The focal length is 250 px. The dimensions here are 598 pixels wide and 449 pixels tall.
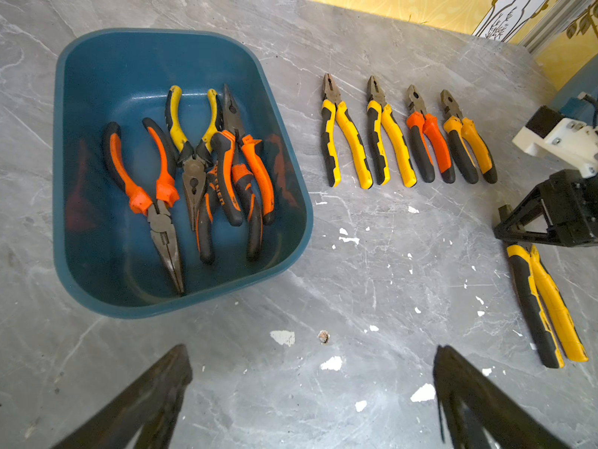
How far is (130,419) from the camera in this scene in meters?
0.073

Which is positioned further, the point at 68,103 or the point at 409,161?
the point at 409,161

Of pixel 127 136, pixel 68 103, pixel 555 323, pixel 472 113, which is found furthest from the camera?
pixel 472 113

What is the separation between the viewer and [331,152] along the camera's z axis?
29.3cm

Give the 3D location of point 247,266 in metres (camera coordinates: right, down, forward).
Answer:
(-0.046, 0.036, 0.232)

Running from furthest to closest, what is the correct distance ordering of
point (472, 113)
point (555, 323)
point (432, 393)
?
point (472, 113) → point (555, 323) → point (432, 393)

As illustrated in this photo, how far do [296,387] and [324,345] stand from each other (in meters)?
0.039

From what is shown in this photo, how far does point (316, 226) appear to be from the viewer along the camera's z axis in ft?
0.885

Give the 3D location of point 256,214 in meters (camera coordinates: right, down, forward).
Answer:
(-0.039, -0.009, 0.237)

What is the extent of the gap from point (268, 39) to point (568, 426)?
1.852 ft

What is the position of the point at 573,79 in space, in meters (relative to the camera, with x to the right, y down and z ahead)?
(0.503, -0.249, 0.429)

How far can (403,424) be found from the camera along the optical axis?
8.46 inches

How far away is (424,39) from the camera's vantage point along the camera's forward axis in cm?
47.9

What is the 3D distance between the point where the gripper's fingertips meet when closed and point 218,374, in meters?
0.140

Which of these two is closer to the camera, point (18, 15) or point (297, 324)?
point (297, 324)

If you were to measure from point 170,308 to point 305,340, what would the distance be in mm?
120

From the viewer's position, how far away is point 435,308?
26.3 centimetres

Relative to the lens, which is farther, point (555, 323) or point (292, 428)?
point (555, 323)

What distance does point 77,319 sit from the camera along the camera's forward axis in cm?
19.7

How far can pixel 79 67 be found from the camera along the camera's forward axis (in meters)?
0.216

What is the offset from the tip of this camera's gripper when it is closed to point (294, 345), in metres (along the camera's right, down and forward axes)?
(-0.007, 0.051, 0.125)

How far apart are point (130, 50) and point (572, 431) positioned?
21.84 inches

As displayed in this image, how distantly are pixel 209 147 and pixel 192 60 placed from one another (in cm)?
9.2

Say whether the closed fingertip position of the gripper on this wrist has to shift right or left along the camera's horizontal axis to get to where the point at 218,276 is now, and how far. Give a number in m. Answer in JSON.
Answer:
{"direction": "left", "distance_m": 0.075}

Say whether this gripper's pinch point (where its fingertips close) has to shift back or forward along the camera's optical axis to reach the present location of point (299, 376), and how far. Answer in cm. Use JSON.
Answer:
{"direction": "forward", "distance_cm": 11.7}

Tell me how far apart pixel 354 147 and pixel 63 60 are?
0.912 feet

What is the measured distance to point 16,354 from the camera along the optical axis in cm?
18.3
